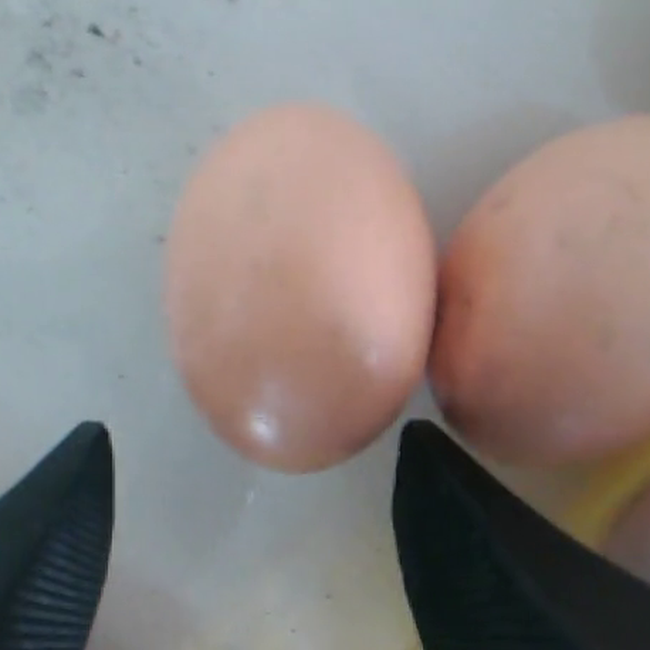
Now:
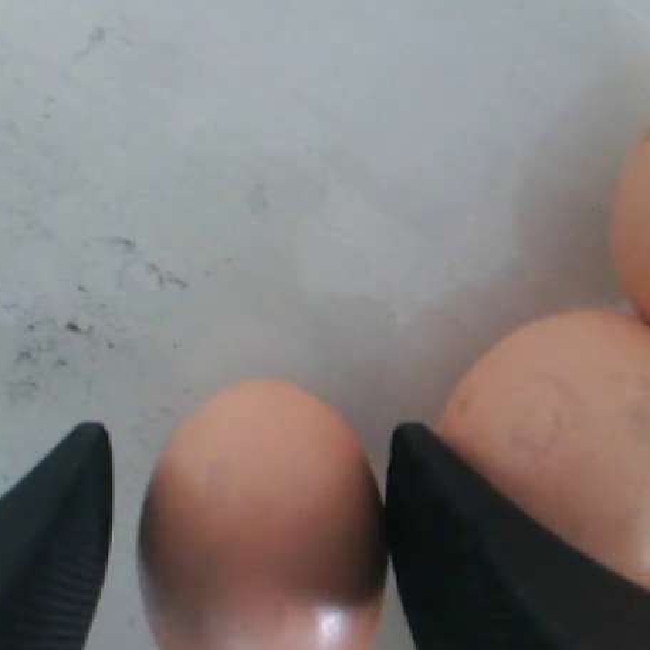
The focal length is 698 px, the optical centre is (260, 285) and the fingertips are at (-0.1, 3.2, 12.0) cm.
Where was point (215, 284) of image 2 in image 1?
[266, 4]
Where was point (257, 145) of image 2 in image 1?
out of view
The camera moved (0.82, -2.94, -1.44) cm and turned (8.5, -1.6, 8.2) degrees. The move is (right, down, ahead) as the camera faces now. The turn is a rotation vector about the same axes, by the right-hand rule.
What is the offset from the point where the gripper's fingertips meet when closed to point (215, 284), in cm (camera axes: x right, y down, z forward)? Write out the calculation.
Match in image 1: (266, 4)
Lens distortion: small
Without the rotation = (266, 4) rotated by (-8.5, 1.6, -8.2) degrees = (254, 119)
Shift in y = 119 - 284 = -165 px
Pixels from centre = 119 - 285 = -166 px
Depth = (focal length * move down - pixels from centre * move ahead) / shift = (698 * (-2.94) - (-166) * (-1.44)) / (-165) = (-2052.12 - 239.04) / (-165) = -2291.16 / (-165) = 13.9 cm
Right of the camera = (x - centre x) * depth / focal length = (215 - 260) * 13.9 / 698 = -0.9 cm
Down from the camera = (y - centre y) * depth / focal length = (284 - 285) * 13.9 / 698 = 0.0 cm
Offset = (right, down, depth) - fingertips = (-0.9, 0.0, 13.9) - (-0.1, 3.2, 12.0) = (-0.8, -3.2, 1.9) cm
Between the fingers? no
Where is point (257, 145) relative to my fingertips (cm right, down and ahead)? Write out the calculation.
Match in image 1: out of view, so can't triangulate
Depth by eye ~ 13.6 cm
Right of the camera = (x - centre x) * depth / focal length = (257 - 260) * 13.6 / 698 = -0.1 cm
Down from the camera = (y - centre y) * depth / focal length = (145 - 285) * 13.6 / 698 = -2.7 cm
Offset = (right, down, depth) - fingertips = (-0.1, -2.7, 13.6) - (-0.1, 3.2, 12.0) = (0.0, -5.9, 1.6) cm
Between the fingers? no
